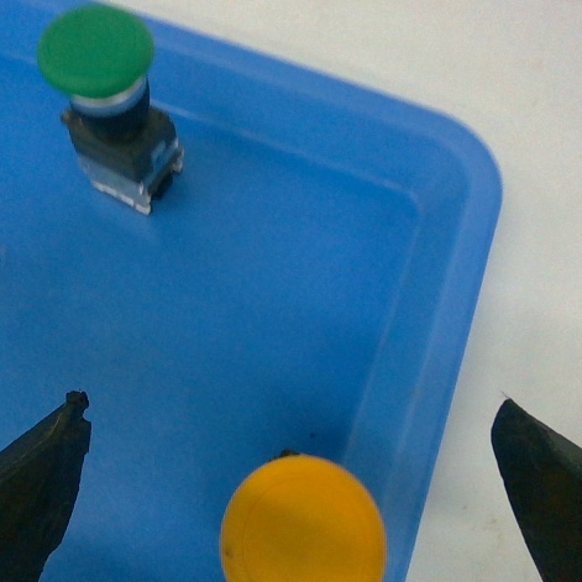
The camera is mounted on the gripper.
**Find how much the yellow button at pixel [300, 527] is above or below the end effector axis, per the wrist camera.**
1.2 in down

